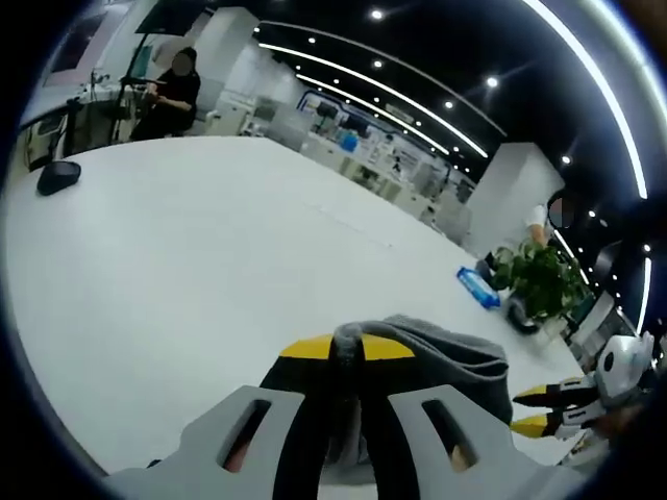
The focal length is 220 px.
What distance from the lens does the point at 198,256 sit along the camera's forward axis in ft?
0.782

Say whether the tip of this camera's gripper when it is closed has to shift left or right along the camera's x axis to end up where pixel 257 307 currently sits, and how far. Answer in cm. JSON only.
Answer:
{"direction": "left", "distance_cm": 9.1}

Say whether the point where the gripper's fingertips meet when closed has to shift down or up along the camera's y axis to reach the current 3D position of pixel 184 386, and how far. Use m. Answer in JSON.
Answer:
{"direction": "down", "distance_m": 0.062}

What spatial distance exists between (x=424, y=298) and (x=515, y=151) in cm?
433.8

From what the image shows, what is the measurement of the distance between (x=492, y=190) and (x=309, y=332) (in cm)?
422.7

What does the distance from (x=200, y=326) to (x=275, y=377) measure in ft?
0.482

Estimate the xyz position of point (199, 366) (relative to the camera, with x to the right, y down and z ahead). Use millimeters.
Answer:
(-119, 102, 136)

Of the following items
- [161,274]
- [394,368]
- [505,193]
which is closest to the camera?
[394,368]

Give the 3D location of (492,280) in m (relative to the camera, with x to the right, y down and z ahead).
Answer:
(0.525, 0.128, 0.635)

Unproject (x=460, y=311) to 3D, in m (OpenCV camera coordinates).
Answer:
(0.288, 0.165, 0.466)

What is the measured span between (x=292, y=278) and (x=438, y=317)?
29.8cm

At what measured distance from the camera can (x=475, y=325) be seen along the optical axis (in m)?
0.438

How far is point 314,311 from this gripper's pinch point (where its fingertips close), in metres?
0.152

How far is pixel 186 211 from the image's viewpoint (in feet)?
0.954

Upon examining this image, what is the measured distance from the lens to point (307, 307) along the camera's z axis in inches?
10.65

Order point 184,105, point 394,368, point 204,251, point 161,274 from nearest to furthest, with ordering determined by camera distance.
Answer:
point 394,368, point 161,274, point 204,251, point 184,105

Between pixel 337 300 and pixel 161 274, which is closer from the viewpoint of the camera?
pixel 161 274

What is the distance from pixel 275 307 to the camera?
24.3cm

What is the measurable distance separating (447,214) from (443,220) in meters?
0.099

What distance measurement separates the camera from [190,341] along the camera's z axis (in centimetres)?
14.9

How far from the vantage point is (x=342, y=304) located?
0.309 meters

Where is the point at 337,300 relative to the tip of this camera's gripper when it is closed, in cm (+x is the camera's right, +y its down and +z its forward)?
(-0.4, 3.0, 18.6)

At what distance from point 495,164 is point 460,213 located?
88.74 inches

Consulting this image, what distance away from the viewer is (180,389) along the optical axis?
109mm

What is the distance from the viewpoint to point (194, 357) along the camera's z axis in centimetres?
13.9

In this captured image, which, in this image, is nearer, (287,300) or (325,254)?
(287,300)
